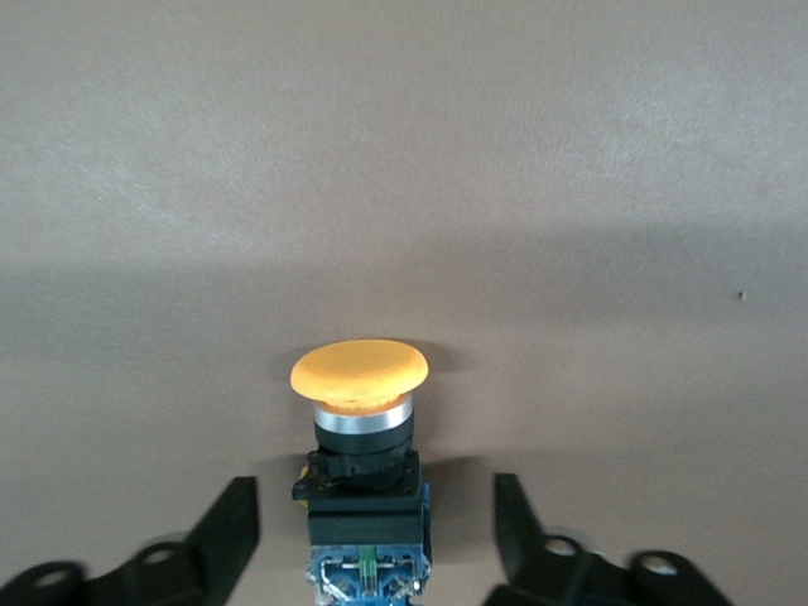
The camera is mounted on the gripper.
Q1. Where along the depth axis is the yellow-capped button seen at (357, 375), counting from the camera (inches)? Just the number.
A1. 5

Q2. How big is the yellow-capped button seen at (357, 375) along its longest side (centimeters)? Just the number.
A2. 4

